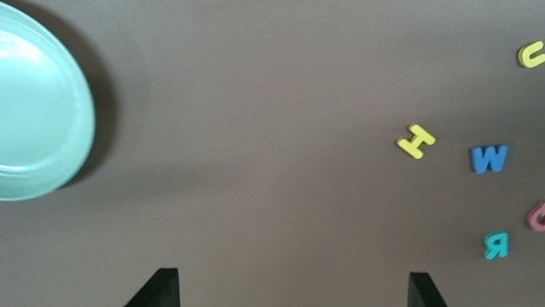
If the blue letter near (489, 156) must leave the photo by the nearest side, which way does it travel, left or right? right
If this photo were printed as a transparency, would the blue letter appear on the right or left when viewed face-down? left
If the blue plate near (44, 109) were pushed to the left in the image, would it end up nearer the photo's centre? no
